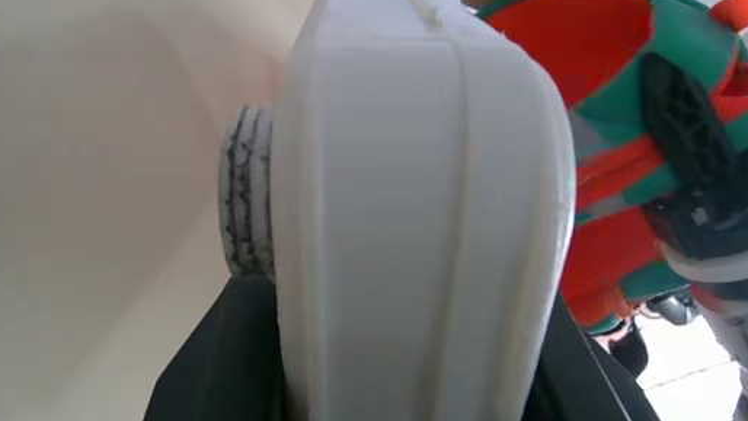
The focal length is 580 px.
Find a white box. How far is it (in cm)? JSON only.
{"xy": [418, 230], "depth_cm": 5.3}
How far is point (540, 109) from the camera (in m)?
0.055
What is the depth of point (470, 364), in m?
0.055
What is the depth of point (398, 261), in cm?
5.4
